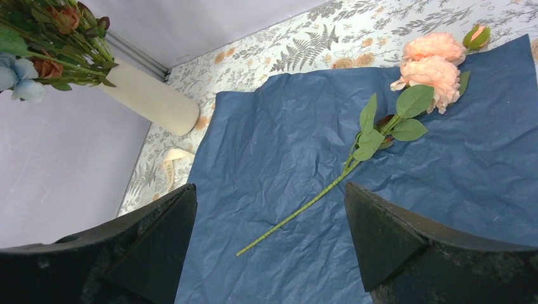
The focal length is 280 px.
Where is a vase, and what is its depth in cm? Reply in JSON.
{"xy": [150, 97], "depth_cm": 58.4}
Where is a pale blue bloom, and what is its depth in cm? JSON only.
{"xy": [17, 69], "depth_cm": 37.2}
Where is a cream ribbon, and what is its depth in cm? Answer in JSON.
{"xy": [176, 154], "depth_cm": 66.8}
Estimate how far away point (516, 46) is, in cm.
32.7
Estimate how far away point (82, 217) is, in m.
0.752
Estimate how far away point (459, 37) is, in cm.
37.8
